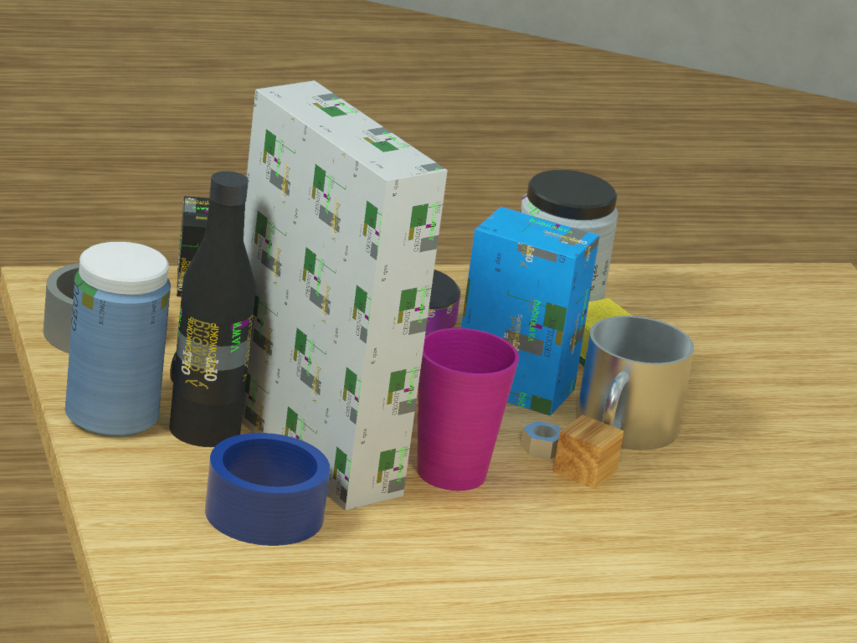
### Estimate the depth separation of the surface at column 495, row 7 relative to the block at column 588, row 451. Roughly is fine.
approximately 2.8 m

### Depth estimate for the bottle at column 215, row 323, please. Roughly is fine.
approximately 2.3 m

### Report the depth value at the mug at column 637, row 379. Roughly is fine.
approximately 2.5 m

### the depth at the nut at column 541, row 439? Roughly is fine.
approximately 2.4 m

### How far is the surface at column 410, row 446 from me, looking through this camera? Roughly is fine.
approximately 2.4 m

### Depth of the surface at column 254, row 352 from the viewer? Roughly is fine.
approximately 2.4 m

